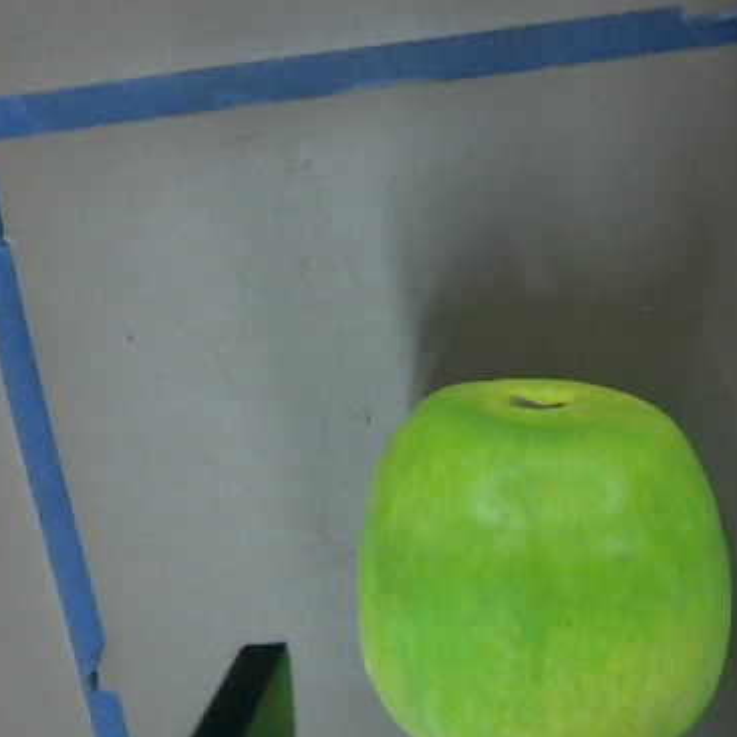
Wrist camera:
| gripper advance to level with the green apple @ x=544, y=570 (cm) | 1.2 |
